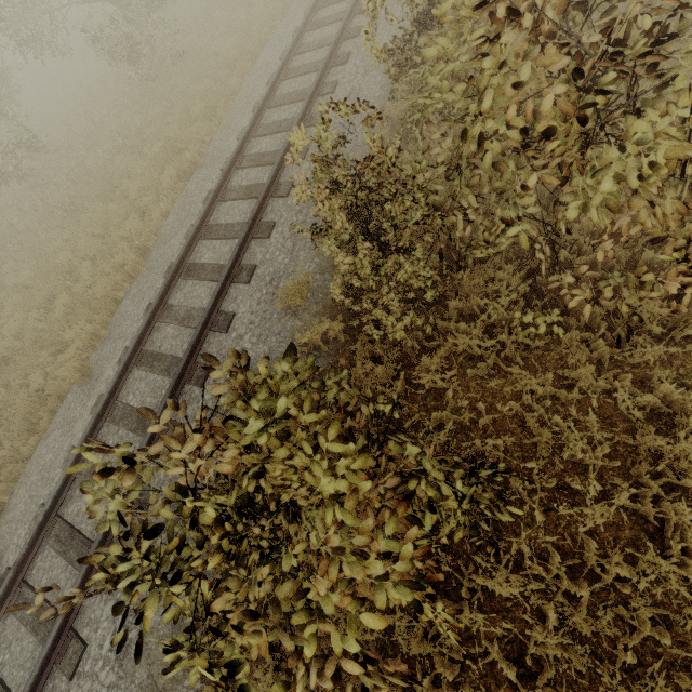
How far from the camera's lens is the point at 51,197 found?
1350 centimetres

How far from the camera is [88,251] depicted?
33.0 feet

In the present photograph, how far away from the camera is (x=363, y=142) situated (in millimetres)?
7184

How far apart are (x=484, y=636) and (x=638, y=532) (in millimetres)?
1988

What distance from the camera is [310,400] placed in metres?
2.80

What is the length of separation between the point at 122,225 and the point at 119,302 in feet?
7.57

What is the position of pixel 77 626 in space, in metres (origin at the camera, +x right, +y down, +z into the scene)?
(-3.85, 4.02, 4.96)

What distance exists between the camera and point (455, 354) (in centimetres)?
519

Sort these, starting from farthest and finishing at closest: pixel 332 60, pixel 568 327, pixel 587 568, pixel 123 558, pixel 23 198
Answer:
pixel 23 198, pixel 332 60, pixel 568 327, pixel 587 568, pixel 123 558

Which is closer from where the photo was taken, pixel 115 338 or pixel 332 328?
pixel 332 328

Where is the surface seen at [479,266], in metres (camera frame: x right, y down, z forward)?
(1.97, -1.18, 5.12)

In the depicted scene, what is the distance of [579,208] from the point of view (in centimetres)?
297

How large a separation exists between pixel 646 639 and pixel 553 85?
499 centimetres

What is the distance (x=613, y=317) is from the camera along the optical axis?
458 centimetres

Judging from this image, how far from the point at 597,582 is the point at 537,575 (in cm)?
55

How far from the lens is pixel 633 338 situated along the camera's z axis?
4.12 meters

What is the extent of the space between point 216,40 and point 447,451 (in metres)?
17.0

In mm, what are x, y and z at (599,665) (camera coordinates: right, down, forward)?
(2485, 3131, 3391)

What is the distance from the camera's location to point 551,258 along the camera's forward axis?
4551mm

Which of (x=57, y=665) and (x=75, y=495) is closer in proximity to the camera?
(x=57, y=665)

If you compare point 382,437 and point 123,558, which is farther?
point 382,437

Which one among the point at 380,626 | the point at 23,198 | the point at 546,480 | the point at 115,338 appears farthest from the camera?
the point at 23,198

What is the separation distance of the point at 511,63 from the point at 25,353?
1260cm
